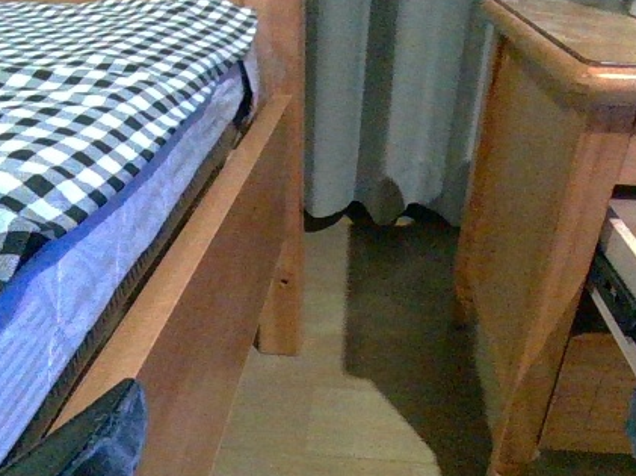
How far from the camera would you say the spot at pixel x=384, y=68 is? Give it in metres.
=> The range from the camera to the spot at pixel x=384, y=68 is 1.090 m.
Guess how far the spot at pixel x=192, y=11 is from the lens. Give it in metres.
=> The spot at pixel x=192, y=11 lies at roughly 0.571 m from the camera.
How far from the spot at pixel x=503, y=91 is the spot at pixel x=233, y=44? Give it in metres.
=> Taking depth into account, the spot at pixel x=233, y=44 and the spot at pixel x=503, y=91 are 0.318 m apart.
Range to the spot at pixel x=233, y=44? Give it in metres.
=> The range from the camera to the spot at pixel x=233, y=44 is 0.531 m.
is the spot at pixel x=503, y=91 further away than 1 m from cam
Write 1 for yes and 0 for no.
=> 0
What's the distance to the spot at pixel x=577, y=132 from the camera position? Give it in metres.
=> The distance between the lens and the spot at pixel x=577, y=132 is 0.447 m.
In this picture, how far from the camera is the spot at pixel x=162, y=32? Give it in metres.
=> The camera is separated from the spot at pixel x=162, y=32 by 0.525 m.
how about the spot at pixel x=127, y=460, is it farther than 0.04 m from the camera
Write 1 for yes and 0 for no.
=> 1
